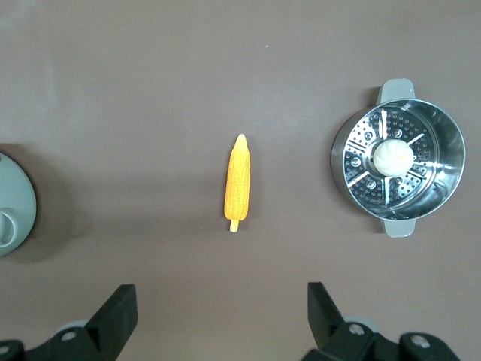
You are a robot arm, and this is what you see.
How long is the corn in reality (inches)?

8.2

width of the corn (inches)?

1.8

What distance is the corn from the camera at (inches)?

23.5

